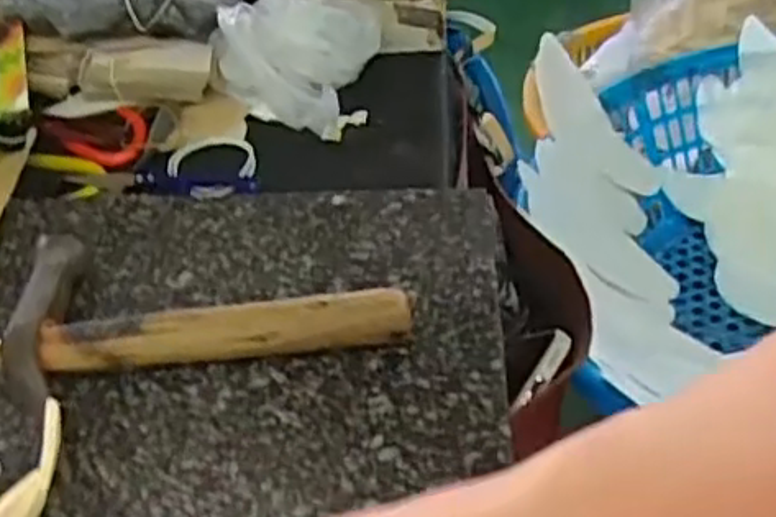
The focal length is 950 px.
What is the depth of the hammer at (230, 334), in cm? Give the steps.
Edge pixels: (1, 370), (402, 290)
Physical size parallel to the image plane ≈ 20.5 cm
Size in the image = √((402 - 1)² + (370 - 290)²) = 409 px
Depth = focal length × physical size / size in the image = 950 × 20.5 / 409 = 47.6 cm
